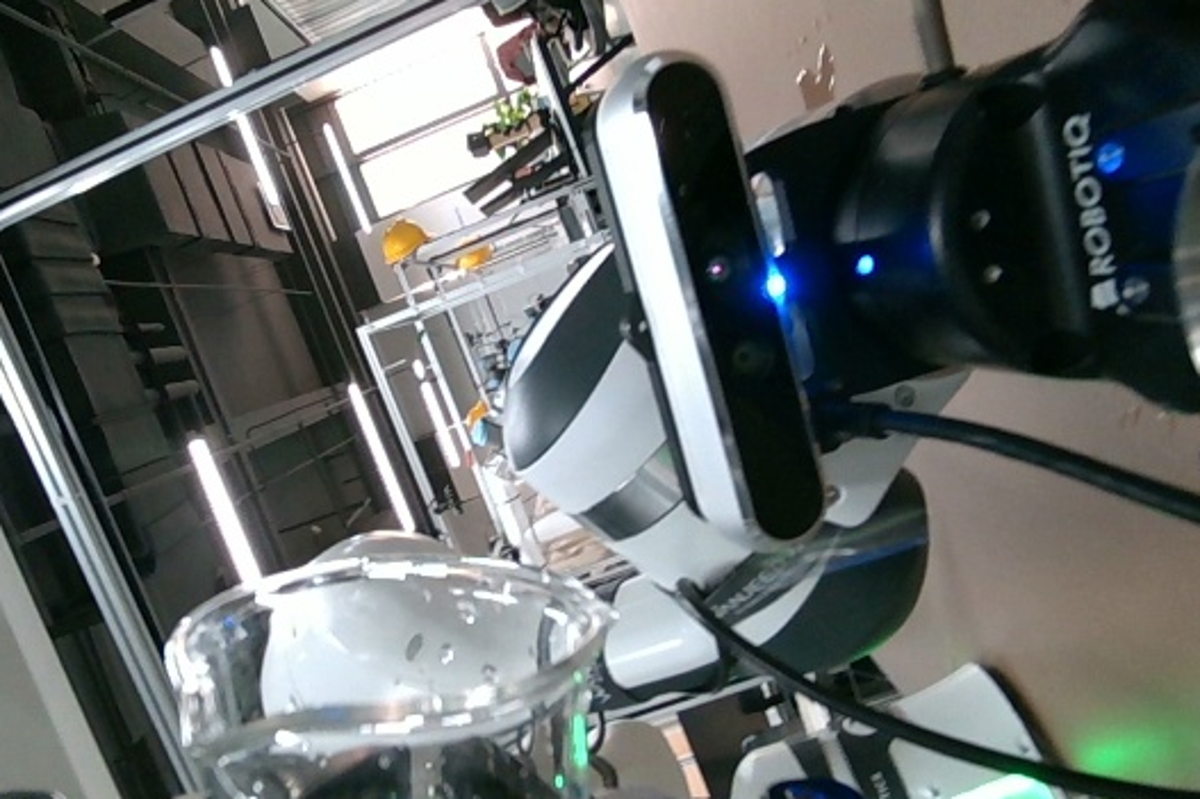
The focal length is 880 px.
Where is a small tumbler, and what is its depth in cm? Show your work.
Location: (383, 743)
Edge pixels: (185, 745), (586, 745)
Size in the image = 586 − 185 = 401 px
Actual size ≈ 4.6 cm
Distance from the camera = focal length × actual size ÷ size in the image = 880 × 4.6 ÷ 401 = 10.1 cm
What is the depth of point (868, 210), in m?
0.179
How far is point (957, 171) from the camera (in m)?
0.161
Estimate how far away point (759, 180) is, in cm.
18.7
